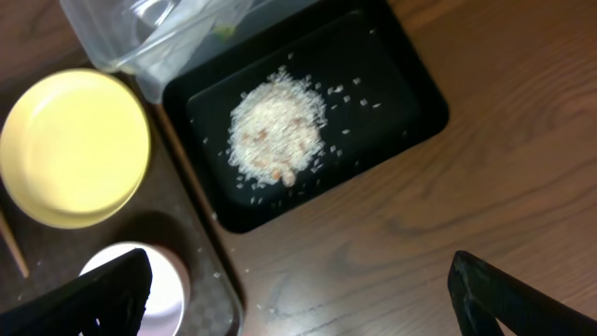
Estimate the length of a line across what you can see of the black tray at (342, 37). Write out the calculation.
Actual size ≈ 27.6 cm
Edge pixels: (192, 164), (412, 49)
Size in the image = √((412 − 192)² + (164 − 49)²) = 248 px
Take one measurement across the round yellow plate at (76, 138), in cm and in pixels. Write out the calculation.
Actual size ≈ 18.9 cm
Edge pixels: (75, 70), (75, 228)
Size in the image = 228 − 70 = 158 px
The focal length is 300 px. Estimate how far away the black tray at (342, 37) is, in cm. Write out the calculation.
Depth = focal length × actual size ÷ size in the image = 300 × 27.6 ÷ 248 = 33.4 cm
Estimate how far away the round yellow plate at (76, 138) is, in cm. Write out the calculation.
Depth = focal length × actual size ÷ size in the image = 300 × 18.9 ÷ 158 = 35.9 cm
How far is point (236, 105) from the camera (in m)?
0.36
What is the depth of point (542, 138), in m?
0.34
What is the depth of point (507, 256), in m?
0.33
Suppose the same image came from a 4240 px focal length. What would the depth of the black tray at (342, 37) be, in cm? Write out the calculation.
Depth = focal length × actual size ÷ size in the image = 4240 × 27.6 ÷ 248 = 471.9 cm
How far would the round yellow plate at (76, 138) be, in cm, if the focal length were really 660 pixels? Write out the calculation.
Depth = focal length × actual size ÷ size in the image = 660 × 18.9 ÷ 158 = 78.9 cm
